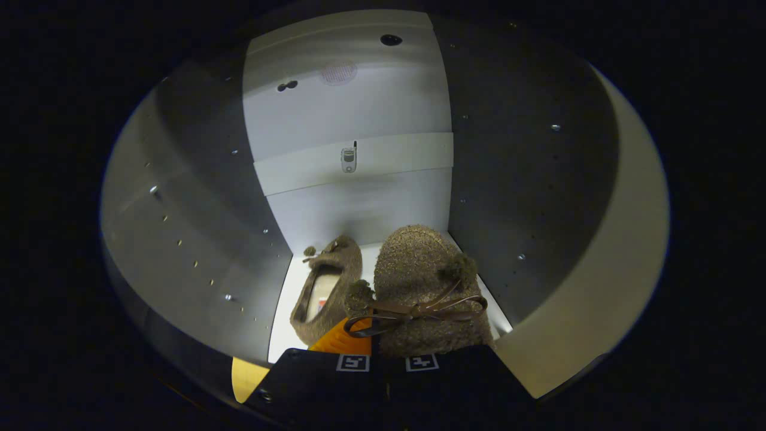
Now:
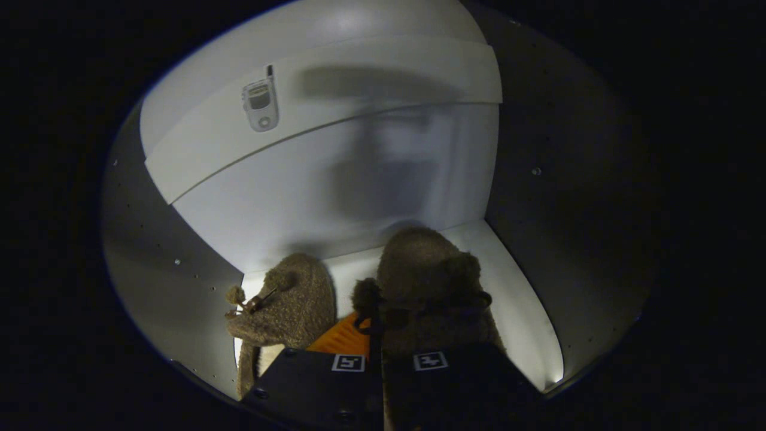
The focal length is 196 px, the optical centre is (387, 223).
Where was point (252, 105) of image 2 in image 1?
[345, 159]
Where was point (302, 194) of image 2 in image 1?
[357, 204]
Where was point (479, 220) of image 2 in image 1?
[444, 230]
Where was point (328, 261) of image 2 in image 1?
[359, 245]
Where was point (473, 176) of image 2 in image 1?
[439, 204]
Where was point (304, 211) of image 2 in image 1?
[355, 213]
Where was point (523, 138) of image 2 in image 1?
[459, 185]
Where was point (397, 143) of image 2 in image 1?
[403, 186]
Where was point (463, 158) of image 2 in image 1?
[433, 195]
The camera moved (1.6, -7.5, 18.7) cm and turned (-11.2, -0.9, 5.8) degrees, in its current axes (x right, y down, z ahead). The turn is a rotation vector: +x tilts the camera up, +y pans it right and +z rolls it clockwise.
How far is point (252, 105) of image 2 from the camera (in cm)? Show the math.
Same point in image 1: (345, 159)
Lens distortion: too large to triangulate
Depth by eye ≈ 8.8 cm
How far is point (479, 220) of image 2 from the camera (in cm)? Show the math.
Same point in image 1: (444, 230)
Lens distortion: too large to triangulate
Depth by eye ≈ 23.2 cm
